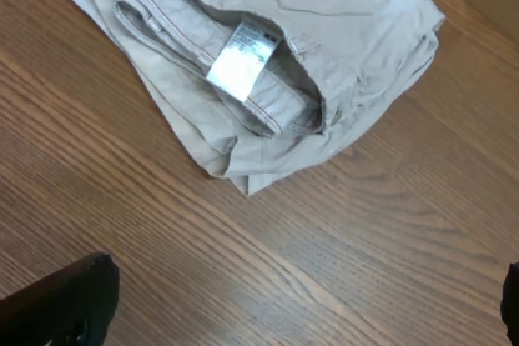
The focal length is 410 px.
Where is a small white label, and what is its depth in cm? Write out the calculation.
Position in the image: (238, 65)
Edge pixels: (225, 89), (261, 27)
Size in the image = √((261 - 225)² + (89 - 27)²) = 72 px
Real size ≈ 6.3 cm
Distance from the camera = focal length × real size / size in the image = 410 × 6.3 / 72 = 35.9 cm
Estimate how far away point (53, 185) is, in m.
0.312
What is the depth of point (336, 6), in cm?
37.3
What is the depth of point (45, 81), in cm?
33.2
